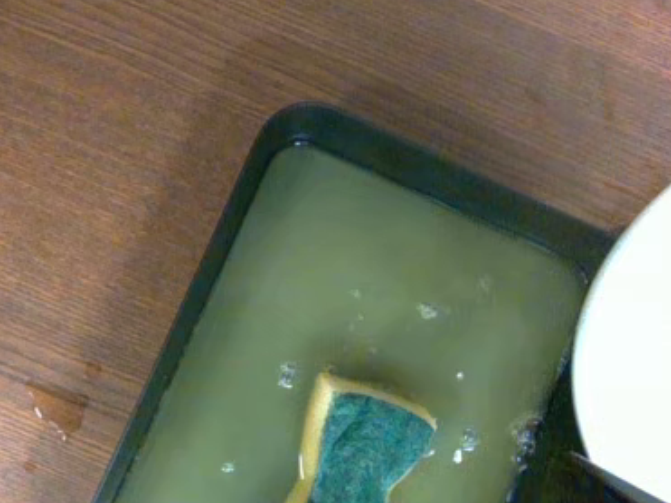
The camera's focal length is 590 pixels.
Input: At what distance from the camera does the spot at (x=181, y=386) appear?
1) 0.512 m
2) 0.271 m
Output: 2) 0.271 m
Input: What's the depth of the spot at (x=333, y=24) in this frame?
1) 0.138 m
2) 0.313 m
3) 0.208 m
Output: 2) 0.313 m
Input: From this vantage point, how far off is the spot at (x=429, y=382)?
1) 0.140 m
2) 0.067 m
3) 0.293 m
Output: 3) 0.293 m
